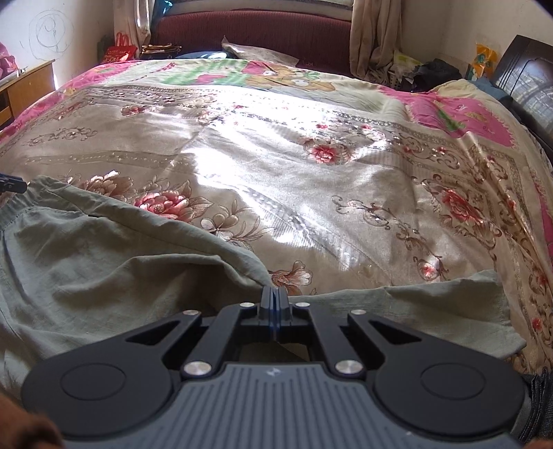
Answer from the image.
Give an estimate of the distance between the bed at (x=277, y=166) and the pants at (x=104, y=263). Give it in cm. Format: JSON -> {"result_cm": 27.4}
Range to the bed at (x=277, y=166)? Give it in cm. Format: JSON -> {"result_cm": 38.3}
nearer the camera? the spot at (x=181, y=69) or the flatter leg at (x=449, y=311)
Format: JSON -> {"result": "flatter leg at (x=449, y=311)"}
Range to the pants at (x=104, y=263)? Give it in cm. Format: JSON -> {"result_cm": 22.9}
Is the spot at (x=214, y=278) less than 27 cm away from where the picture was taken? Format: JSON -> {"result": true}
